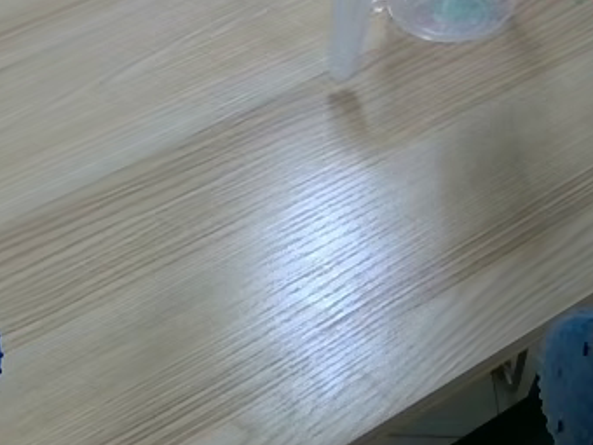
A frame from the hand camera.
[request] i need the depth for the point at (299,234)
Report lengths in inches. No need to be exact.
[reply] Roughly 14 inches.
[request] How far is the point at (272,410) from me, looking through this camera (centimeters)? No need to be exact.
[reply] Roughly 28 centimeters.
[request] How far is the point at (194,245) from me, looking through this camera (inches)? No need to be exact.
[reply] Roughly 13 inches.
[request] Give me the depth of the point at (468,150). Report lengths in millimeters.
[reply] Roughly 379 millimeters.
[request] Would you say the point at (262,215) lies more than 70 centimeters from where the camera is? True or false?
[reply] False.
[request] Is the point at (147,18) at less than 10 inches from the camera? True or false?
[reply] False.
